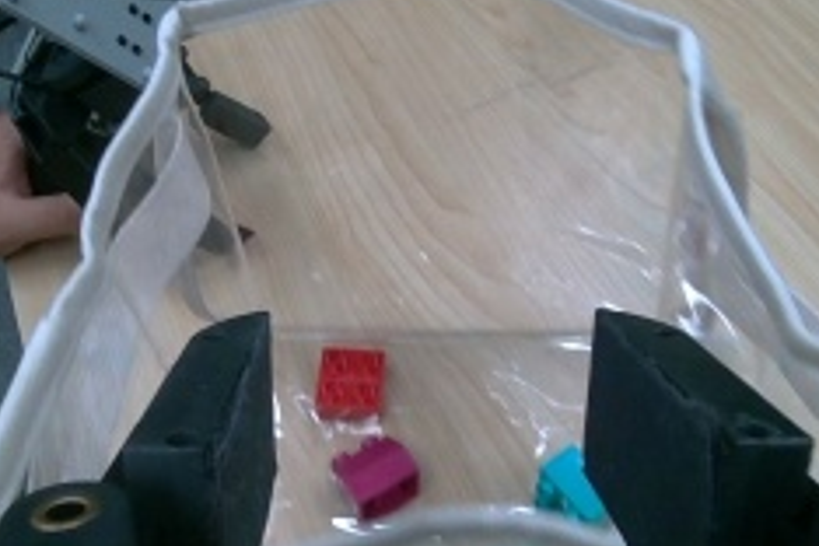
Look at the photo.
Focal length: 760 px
The smooth red block seen at (379, 477) sits 33 cm from the camera.
To fit around the smooth red block seen at (379, 477), the fingers should spread 3 cm.
